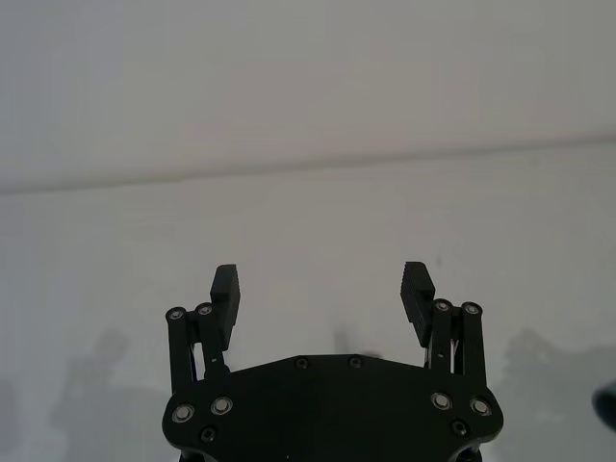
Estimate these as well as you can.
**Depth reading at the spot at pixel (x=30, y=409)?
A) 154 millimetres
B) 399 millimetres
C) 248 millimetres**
C)

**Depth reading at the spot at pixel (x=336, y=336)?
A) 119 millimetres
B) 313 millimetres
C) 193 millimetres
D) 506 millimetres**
B)

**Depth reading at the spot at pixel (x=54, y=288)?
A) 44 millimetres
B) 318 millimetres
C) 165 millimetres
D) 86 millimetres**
B)

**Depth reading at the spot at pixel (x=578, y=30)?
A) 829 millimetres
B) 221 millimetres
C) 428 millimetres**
C)

